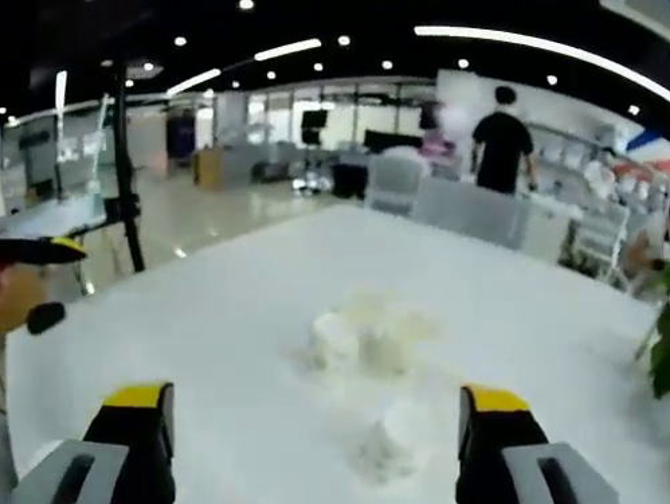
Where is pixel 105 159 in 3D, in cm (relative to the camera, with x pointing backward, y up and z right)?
(-418.2, 196.5, -460.1)

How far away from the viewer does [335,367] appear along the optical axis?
0.989 feet

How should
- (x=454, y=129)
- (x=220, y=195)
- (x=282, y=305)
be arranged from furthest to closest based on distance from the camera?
(x=220, y=195)
(x=454, y=129)
(x=282, y=305)

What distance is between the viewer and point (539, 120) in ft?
11.12

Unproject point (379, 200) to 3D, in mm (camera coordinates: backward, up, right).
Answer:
(-2379, 432, 378)

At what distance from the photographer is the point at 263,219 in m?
3.78

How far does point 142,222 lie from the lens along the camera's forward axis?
347.5 centimetres

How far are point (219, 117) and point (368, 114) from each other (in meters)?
3.15

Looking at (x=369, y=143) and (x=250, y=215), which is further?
(x=369, y=143)

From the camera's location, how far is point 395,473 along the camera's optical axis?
0.19 m

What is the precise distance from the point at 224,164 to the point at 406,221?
4916mm

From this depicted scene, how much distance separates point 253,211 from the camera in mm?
4099

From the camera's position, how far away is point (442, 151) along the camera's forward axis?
8.899 feet

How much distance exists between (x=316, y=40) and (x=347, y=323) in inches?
181.47

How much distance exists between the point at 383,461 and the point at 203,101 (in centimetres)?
656.3

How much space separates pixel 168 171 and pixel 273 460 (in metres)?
6.77

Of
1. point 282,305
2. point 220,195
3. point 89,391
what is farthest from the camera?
point 220,195

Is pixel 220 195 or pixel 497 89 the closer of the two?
pixel 497 89

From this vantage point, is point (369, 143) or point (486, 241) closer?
point (486, 241)

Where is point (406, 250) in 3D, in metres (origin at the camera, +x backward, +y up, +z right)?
(-0.755, 0.004, 0.192)

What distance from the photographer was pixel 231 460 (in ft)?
0.70

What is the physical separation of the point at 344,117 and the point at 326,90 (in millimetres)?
704

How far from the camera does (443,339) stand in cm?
42.0
